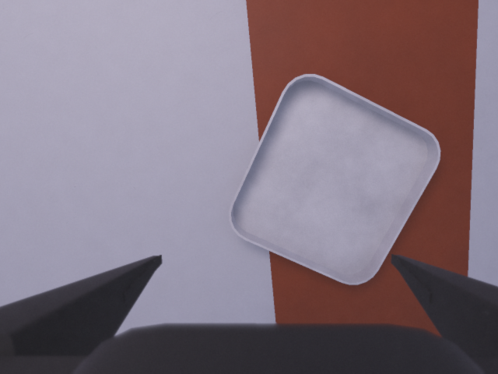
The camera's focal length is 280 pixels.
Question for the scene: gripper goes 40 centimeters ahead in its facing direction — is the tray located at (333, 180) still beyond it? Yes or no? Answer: No
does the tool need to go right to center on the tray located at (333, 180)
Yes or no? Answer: Yes
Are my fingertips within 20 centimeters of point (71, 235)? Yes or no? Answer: No
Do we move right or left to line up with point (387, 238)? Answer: Right
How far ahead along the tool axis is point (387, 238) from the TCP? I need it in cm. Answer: 14.6 centimeters
